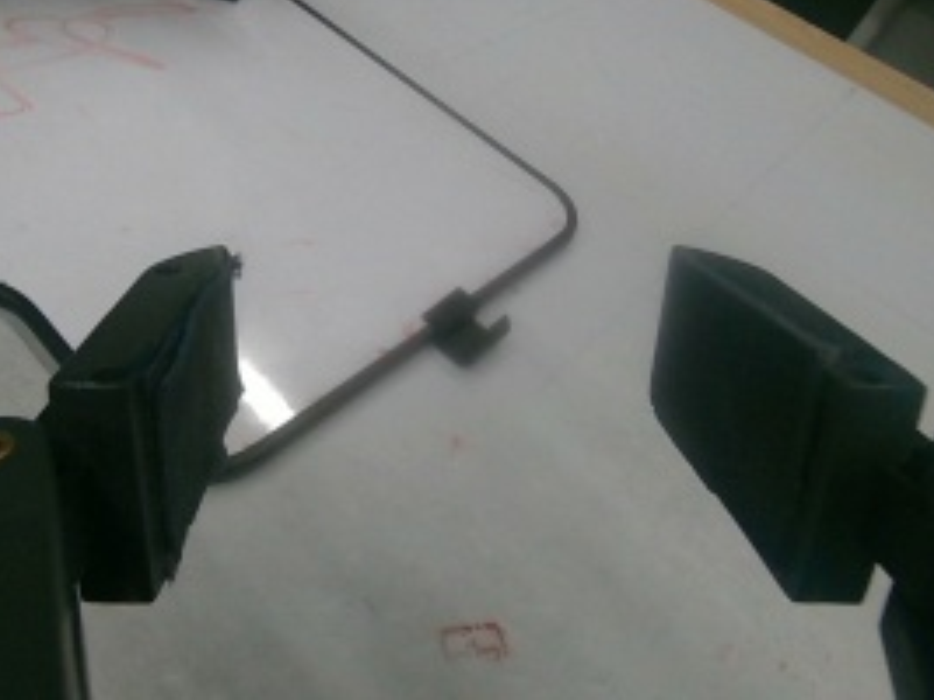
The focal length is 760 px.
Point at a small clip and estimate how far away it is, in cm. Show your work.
Position in the image: (463, 327)
Opposite edges: (440, 301), (487, 348)
Apparent span = √((487 - 440)² + (348 - 301)²) = 66 px
True span ≈ 1.8 cm
Distance = focal length × true span / apparent span = 760 × 1.8 / 66 = 20.7 cm
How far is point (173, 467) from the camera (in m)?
0.078
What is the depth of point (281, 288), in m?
0.204
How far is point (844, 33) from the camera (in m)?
1.431
